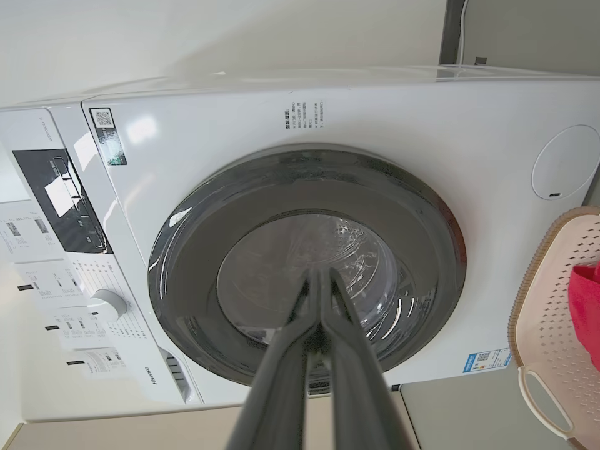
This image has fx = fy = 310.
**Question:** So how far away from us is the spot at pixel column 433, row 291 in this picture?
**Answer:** ~18.7 inches

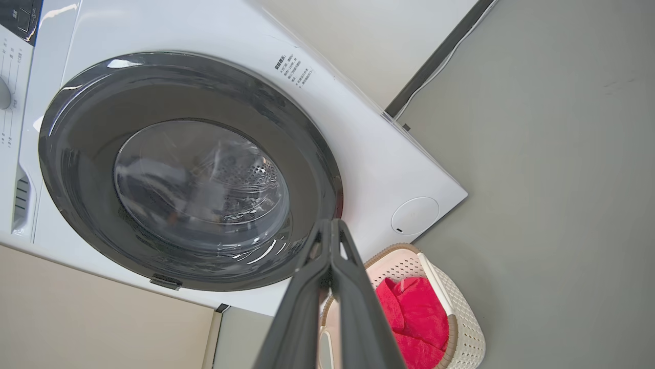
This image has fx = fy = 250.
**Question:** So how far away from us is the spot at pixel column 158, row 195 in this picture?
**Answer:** ~18.4 inches

